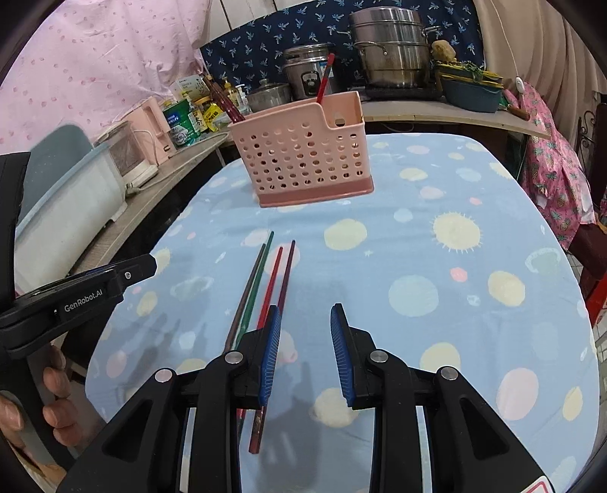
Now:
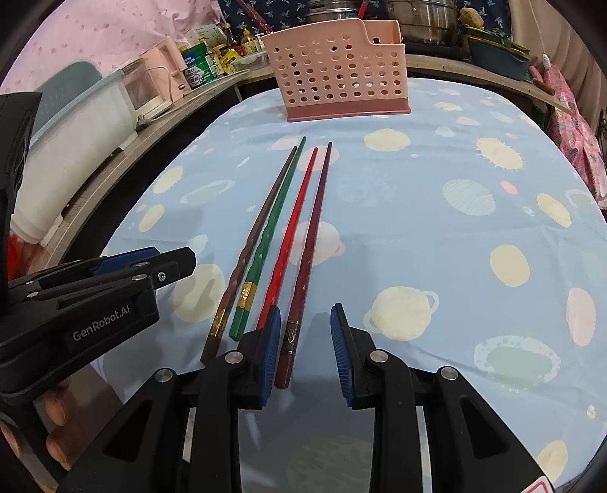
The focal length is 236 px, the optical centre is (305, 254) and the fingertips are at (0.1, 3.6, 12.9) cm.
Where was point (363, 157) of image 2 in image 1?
[321, 258]
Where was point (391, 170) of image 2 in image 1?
[344, 273]
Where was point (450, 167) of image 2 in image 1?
[402, 262]
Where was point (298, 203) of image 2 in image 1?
[263, 311]
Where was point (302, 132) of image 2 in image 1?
[271, 225]
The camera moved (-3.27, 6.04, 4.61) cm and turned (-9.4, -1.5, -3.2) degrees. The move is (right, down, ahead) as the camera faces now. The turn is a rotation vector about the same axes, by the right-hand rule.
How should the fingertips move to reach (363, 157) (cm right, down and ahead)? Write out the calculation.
In image 1: (321, 258)
Lens distortion: too large to triangulate
Depth by eye ≈ 21.9 cm
Right of the camera ≈ 5.9 cm
Down from the camera ≈ -9.8 cm
Offset = (right, down, depth) − fingertips = (5.9, -9.8, 21.9) − (0.1, 3.6, 12.9) = (5.8, -13.4, 9.0) cm
Between the fingers? no
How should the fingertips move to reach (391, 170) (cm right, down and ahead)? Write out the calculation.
In image 1: (344, 273)
Lens distortion: too large to triangulate
Depth by eye ≈ 19.9 cm
Right of the camera ≈ 8.1 cm
Down from the camera ≈ -7.9 cm
Offset = (right, down, depth) − fingertips = (8.1, -7.9, 19.9) − (0.1, 3.6, 12.9) = (8.0, -11.5, 7.0) cm
Between the fingers? no
